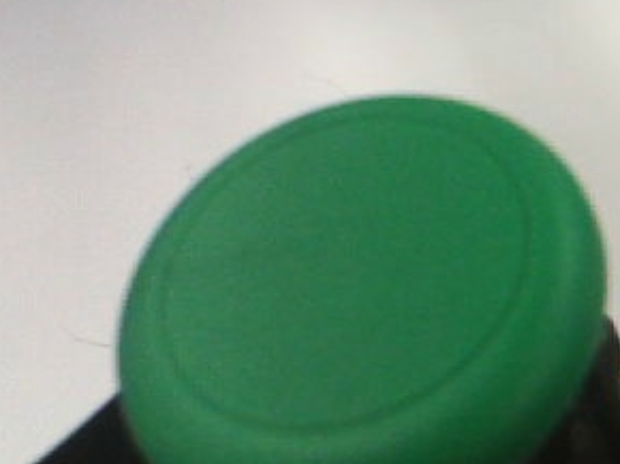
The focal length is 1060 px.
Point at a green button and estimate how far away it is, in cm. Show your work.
Pixel: (362, 302)
Edges: (119, 363), (606, 272)
Span in the image = sqrt((606 - 119)^2 + (363 - 272)^2) = 495 px
True span: about 3.7 cm
Depth = focal length * true span / span in the image = 1060 * 3.7 / 495 = 7.9 cm
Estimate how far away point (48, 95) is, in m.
0.450
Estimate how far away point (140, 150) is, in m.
0.432
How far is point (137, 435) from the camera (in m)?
0.077
